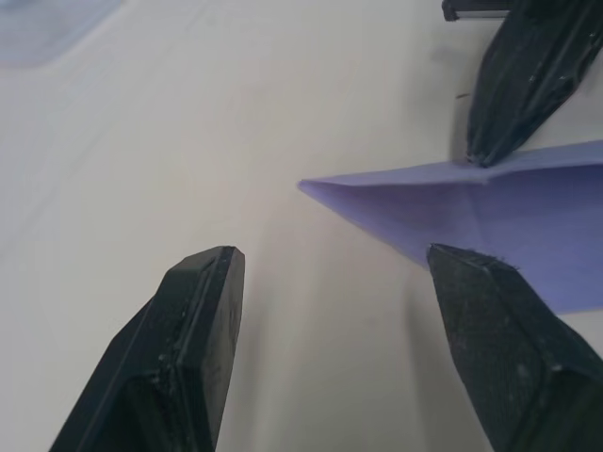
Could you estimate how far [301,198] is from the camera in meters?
0.178

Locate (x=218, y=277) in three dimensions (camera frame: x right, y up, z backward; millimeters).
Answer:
(-17, -10, -74)

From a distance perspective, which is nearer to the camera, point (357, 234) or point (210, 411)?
point (210, 411)

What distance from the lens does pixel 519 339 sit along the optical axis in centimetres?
6.0

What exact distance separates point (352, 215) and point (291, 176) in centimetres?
4.1

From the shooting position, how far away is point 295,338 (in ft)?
0.452

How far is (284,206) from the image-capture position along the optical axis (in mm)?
177

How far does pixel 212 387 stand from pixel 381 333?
7.9 cm

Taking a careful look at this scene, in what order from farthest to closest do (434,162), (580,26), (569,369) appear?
(434,162)
(580,26)
(569,369)

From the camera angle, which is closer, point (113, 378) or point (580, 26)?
point (113, 378)

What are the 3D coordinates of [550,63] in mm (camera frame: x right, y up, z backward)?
(84, 55, -125)

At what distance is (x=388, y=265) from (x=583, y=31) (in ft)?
0.337

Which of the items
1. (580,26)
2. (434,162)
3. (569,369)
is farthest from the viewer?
(434,162)

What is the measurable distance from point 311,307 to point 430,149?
9.2 cm

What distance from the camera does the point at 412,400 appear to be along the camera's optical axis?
0.349ft

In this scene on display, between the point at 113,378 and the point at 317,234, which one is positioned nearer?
the point at 113,378

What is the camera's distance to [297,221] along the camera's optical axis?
17.0 cm

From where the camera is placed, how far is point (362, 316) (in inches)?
5.37

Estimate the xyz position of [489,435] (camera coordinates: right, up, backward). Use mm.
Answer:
(35, -39, -68)

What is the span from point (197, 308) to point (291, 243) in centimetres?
10.0

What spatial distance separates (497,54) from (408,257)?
0.085 m

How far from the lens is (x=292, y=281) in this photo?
153 millimetres

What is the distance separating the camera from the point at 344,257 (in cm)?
15.3
